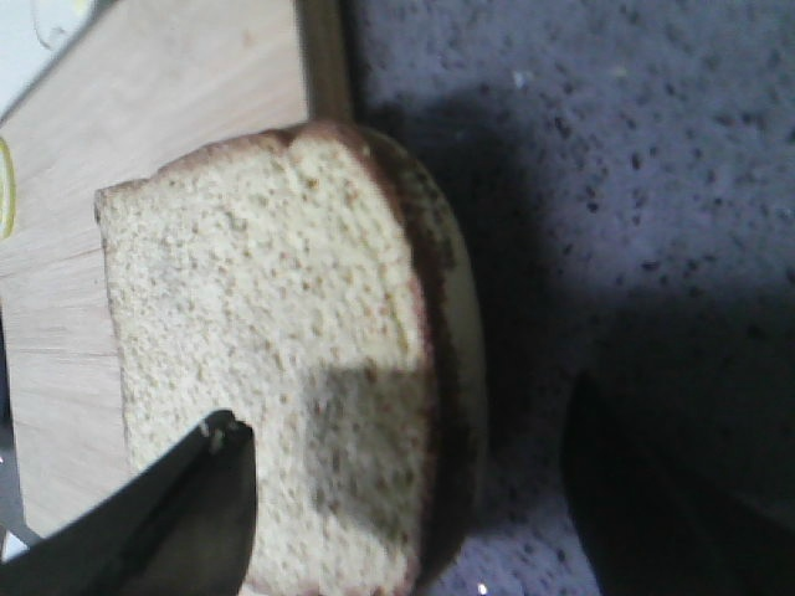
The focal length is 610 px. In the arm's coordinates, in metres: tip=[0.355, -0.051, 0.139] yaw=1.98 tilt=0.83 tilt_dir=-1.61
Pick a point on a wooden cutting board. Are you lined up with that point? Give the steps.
Wooden cutting board: at (169, 77)
Going straight down, the gripper lands at: (409, 451)
Gap right in the picture ≈ -0.119 m
Gap up in the picture ≈ 0.101 m
Picture right, in the arm's axes = (cos(yaw), sin(yaw)) = (cos(1.98), sin(1.98)) = (-0.398, 0.917)
Picture up, in the arm's axes = (-sin(yaw), cos(yaw)) = (-0.917, -0.398)
Move = gap right × picture right + gap up × picture up = -0.119 × (-0.398, 0.917) + 0.101 × (-0.917, -0.398) = (-0.045, -0.149) m
New position = tip + move = (0.355, -0.051) + (-0.045, -0.149) = (0.310, -0.200) m
Length of the move = √((-0.045)² + (-0.149)²) = 0.156 m
Lined up (within 0.02 m)? 0.156 ≥ 0.02, so no
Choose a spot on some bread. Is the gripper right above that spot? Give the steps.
Bread: at (291, 288)
Going straight down, the gripper lands at: (409, 451)
Gap right in the picture ≈ -0.033 m
Gap up in the picture ≈ 0.030 m
Picture right, in the arm's axes = (cos(yaw), sin(yaw)) = (cos(1.98), sin(1.98)) = (-0.398, 0.917)
Picture up, in the arm's axes = (-sin(yaw), cos(yaw)) = (-0.917, -0.398)
Move = gap right × picture right + gap up × picture up = -0.033 × (-0.398, 0.917) + 0.030 × (-0.917, -0.398) = (-0.014, -0.042) m
New position = tip + move = (0.355, -0.051) + (-0.014, -0.042) = (0.341, -0.093) m
Length of the move = √((-0.014)² + (-0.042)²) = 0.044 m
Lined up (within 0.02 m)? 0.044 ≥ 0.02, so no
